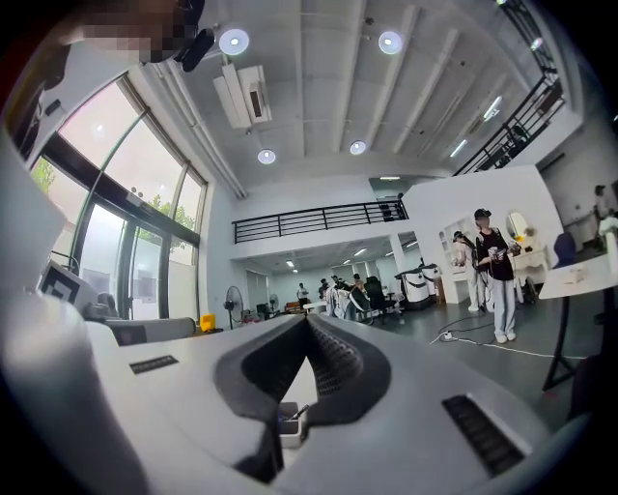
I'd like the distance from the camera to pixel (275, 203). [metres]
Roughly 4.84 m
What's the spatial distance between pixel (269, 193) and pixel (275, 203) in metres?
Roughly 0.48 m
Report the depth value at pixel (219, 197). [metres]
Roughly 3.80 m
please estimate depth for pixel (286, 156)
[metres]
Roughly 5.04 m
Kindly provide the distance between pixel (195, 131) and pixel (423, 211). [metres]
Roughly 6.35 m
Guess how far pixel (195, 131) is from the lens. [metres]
Roughly 2.27 m
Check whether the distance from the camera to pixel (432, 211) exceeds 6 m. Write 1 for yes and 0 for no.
0
